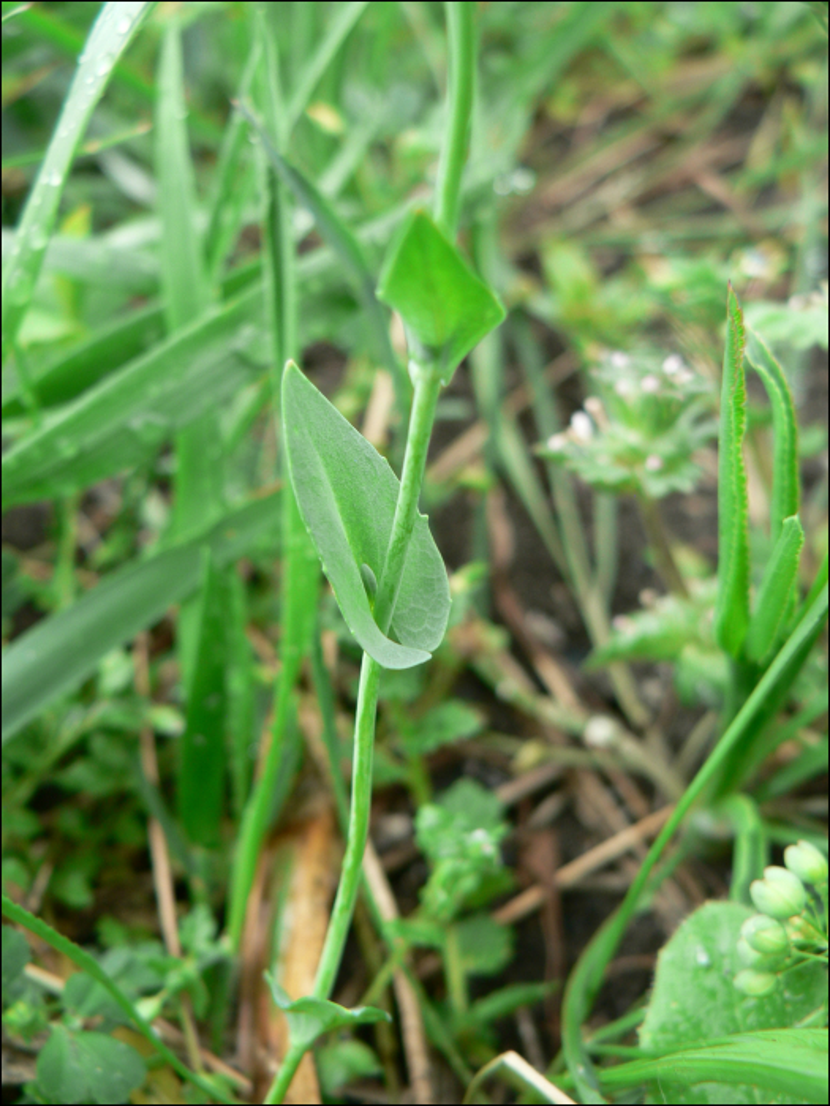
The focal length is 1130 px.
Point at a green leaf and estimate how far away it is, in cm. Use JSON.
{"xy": [731, 493], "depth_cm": 14.7}
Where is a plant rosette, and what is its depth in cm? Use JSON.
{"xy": [639, 427], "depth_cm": 20.5}
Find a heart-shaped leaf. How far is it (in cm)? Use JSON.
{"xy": [359, 526], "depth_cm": 12.6}
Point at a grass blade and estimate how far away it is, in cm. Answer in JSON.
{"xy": [710, 770], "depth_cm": 15.8}
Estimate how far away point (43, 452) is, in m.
0.201
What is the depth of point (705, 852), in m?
0.211
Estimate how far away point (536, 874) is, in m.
0.224
